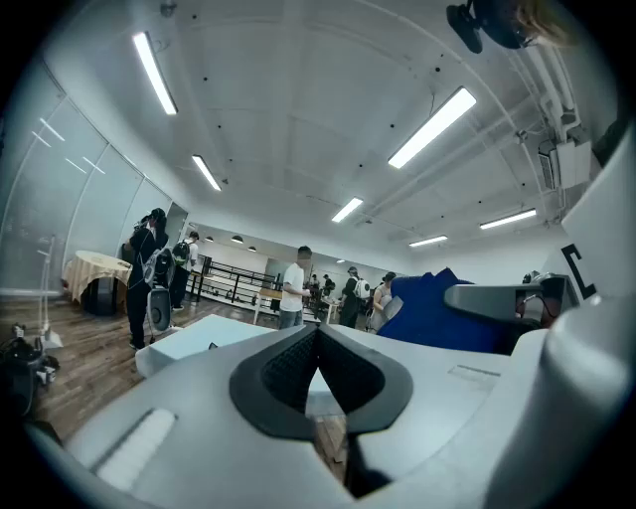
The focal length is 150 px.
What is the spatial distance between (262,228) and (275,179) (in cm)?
149.5

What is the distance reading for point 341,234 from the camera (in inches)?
195.15

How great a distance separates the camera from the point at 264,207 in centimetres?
446.1

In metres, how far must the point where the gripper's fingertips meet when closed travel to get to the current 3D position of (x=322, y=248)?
4.666

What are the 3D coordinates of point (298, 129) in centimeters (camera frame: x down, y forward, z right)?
(-217.1, 222.5, -32.9)

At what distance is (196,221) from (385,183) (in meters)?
5.392

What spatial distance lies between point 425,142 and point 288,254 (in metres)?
5.559

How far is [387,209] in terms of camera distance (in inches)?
145.84

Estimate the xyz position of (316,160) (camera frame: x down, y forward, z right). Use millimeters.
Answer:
(-1941, 2903, -14)

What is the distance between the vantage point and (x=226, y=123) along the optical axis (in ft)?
6.914

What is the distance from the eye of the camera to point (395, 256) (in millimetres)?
5344

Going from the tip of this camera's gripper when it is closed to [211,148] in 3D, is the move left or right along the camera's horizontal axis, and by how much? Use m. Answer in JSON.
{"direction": "left", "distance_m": 2.378}

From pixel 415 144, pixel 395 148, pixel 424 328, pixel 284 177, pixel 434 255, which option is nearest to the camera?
pixel 424 328

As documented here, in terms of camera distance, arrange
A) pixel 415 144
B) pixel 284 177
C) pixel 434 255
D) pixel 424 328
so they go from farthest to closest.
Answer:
pixel 434 255, pixel 284 177, pixel 415 144, pixel 424 328

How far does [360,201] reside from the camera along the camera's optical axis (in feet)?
8.322

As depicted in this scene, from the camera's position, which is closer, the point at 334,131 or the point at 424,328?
the point at 424,328

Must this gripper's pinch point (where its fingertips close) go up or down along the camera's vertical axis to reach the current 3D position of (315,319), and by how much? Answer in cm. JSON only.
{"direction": "down", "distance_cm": 205.4}

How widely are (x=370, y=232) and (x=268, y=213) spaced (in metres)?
3.523

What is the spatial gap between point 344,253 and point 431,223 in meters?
2.822

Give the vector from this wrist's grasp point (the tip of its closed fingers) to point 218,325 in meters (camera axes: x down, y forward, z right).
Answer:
(0.524, 0.866, -0.779)

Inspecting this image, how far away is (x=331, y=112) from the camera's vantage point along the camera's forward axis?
181.3cm

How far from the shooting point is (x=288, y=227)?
458.9 cm

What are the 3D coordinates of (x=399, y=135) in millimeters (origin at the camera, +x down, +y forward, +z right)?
(-1848, 1853, 1316)

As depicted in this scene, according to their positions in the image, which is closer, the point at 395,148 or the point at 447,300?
the point at 447,300

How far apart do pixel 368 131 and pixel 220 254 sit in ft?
21.251

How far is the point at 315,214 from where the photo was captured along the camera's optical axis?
15.786ft

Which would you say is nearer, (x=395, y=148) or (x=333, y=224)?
(x=395, y=148)
